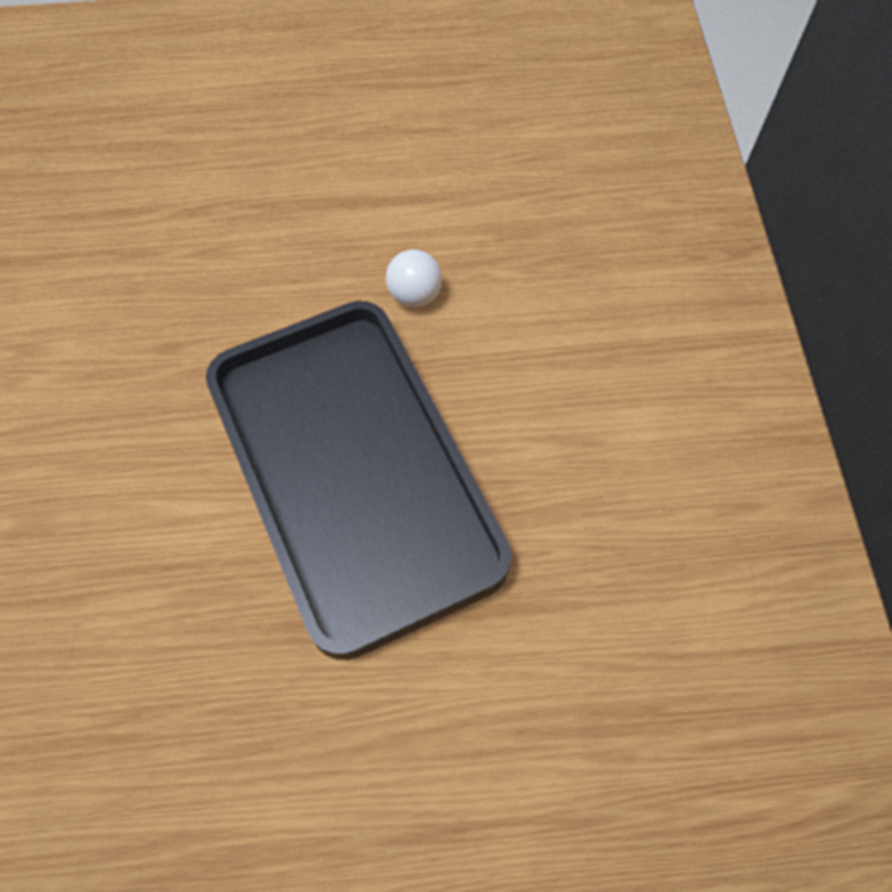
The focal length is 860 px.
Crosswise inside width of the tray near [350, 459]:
127 mm
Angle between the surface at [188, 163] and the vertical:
90°
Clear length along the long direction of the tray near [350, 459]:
228 mm
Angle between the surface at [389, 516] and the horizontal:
0°
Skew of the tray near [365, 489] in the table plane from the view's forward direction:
25°
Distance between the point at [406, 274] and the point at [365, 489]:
165 mm
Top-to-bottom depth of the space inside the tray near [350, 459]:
17 mm
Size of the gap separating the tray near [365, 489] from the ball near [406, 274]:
16 mm
